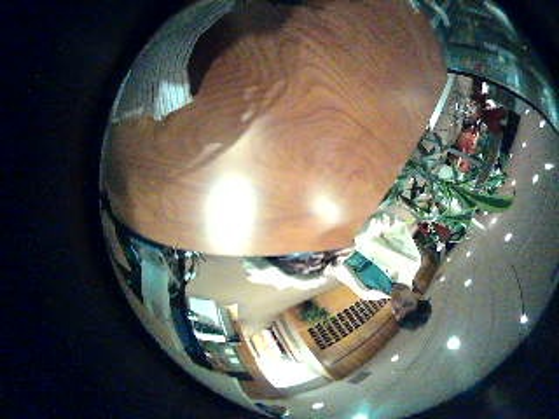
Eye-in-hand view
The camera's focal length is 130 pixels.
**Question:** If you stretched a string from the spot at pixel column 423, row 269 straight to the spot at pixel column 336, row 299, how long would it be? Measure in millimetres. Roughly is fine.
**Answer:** approx. 4801 millimetres

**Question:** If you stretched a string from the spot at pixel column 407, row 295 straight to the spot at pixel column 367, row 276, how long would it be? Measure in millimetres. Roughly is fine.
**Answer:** approx. 262 millimetres

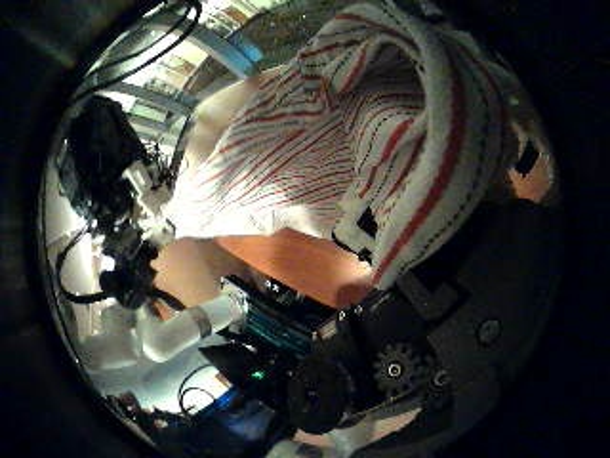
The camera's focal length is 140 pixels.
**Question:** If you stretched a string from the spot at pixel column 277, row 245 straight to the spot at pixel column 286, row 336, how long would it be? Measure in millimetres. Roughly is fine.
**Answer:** approx. 280 millimetres

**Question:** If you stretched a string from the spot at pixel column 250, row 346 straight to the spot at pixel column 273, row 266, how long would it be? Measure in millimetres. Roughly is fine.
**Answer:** approx. 384 millimetres

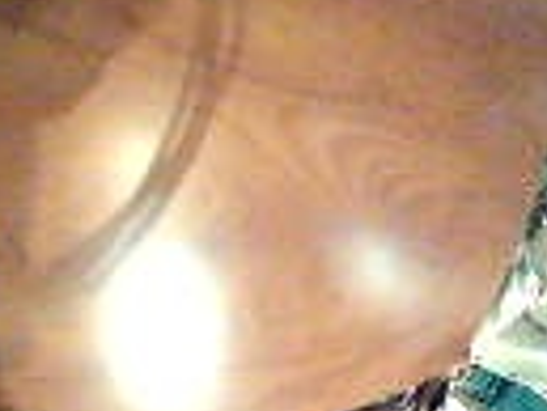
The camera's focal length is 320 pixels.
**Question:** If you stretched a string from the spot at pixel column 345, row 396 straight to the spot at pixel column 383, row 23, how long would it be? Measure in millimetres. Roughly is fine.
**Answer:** approx. 353 millimetres

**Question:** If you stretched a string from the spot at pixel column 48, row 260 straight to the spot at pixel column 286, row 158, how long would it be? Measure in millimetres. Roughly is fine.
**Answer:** approx. 147 millimetres

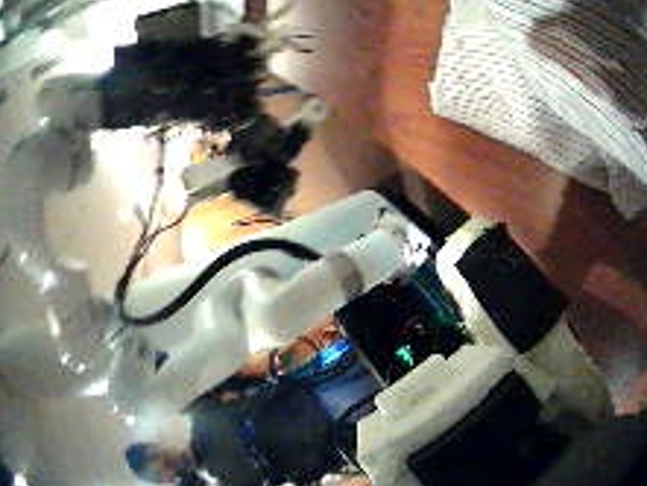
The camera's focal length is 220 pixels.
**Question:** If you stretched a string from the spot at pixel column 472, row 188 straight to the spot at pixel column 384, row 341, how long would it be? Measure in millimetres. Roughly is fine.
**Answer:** approx. 381 millimetres

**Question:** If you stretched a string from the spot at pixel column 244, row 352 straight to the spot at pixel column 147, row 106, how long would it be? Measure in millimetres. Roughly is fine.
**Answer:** approx. 354 millimetres

